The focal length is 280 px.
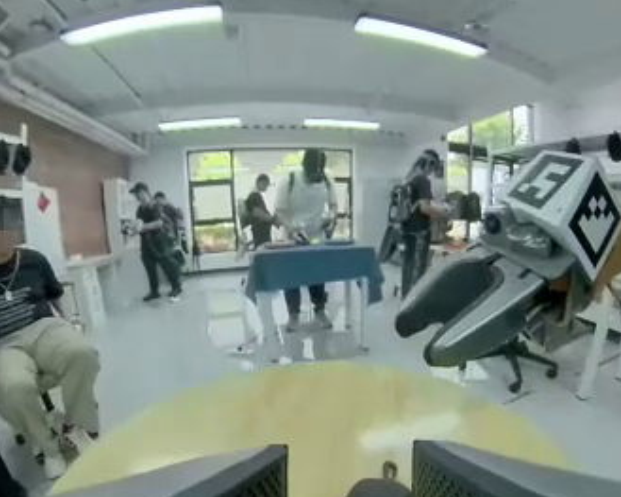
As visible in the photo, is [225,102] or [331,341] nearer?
[331,341]

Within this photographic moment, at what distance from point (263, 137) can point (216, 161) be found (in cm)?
107.0

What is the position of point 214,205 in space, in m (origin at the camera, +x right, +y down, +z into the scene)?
(-2.009, -0.931, 6.017)

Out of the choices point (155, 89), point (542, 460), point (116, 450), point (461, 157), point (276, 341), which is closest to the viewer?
point (542, 460)

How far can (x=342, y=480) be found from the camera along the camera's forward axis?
235 mm

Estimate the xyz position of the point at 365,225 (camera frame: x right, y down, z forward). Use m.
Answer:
(1.182, -0.514, 6.209)

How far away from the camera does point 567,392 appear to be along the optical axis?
3.827 feet

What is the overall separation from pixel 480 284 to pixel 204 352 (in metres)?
2.499

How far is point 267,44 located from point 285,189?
1.874 meters

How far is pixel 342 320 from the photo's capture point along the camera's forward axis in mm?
2730

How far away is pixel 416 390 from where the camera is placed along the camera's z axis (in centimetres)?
38.1

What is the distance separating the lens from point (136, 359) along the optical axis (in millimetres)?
2234

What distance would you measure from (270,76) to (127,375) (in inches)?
151.05

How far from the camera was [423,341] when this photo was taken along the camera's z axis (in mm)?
2155

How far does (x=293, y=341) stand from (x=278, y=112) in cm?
386.7

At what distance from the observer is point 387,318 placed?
272.5 centimetres

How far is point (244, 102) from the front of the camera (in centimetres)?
414.9

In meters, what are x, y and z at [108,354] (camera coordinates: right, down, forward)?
(-1.945, 0.911, 2.353)

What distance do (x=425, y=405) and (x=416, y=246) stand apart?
2721mm

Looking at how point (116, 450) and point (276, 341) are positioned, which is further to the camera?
point (276, 341)

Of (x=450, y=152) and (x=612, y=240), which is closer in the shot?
(x=612, y=240)

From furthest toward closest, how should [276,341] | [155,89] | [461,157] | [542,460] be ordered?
1. [461,157]
2. [155,89]
3. [276,341]
4. [542,460]

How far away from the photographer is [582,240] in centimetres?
14.1
